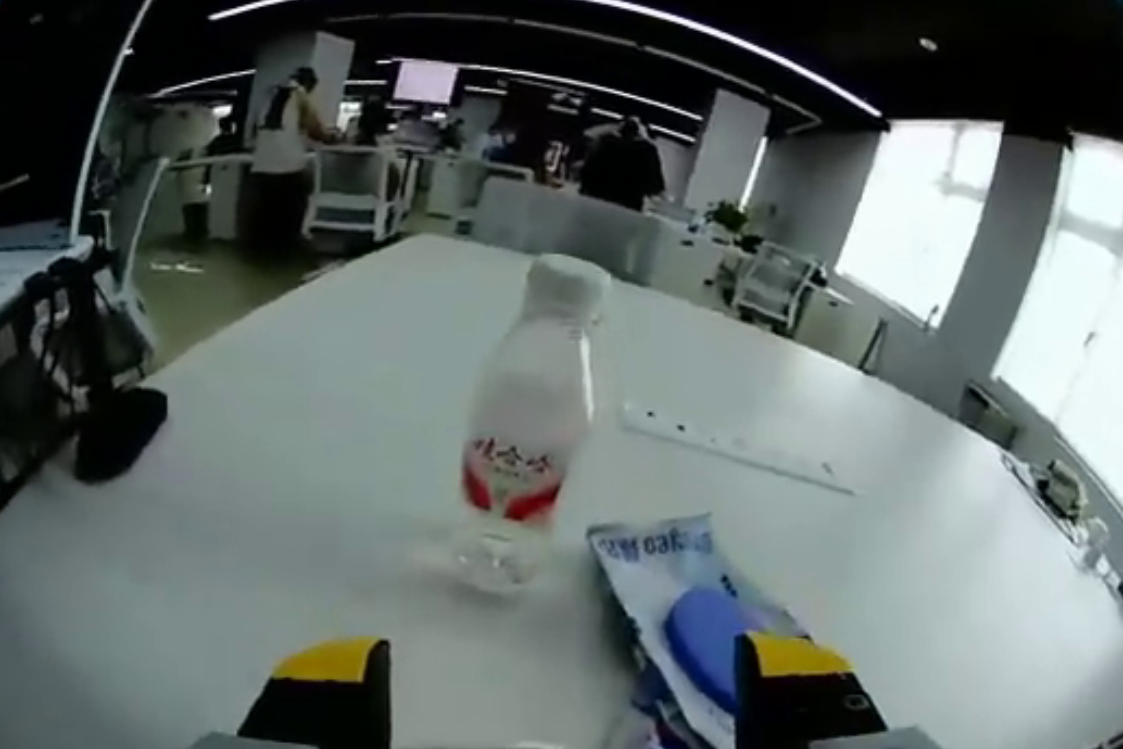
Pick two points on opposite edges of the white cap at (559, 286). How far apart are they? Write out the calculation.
Physical size ~ 3.0 cm
Edges: (526, 282), (606, 292)
Size in pixels = sqrt((606 - 526)**2 + (292 - 282)**2) = 81 px
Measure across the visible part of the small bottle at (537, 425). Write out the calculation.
Physical size ~ 4.8 cm
Edges: (471, 409), (585, 437)
Size in pixels = sqrt((585 - 471)**2 + (437 - 409)**2) = 117 px
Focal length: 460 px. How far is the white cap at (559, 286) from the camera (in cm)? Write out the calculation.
Distance = focal length * physical size / size in pixels = 460 * 3.0 / 81 = 17.0 cm
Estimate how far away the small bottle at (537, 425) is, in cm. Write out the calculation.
Distance = focal length * physical size / size in pixels = 460 * 4.8 / 117 = 18.9 cm
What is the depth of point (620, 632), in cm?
24.5
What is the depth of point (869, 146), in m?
3.199
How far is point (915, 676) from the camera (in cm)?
24.6
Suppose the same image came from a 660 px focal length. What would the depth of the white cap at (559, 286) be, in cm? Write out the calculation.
Distance = focal length * physical size / size in pixels = 660 * 3.0 / 81 = 24.4 cm
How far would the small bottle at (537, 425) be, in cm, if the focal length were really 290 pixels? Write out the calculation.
Distance = focal length * physical size / size in pixels = 290 * 4.8 / 117 = 11.9 cm
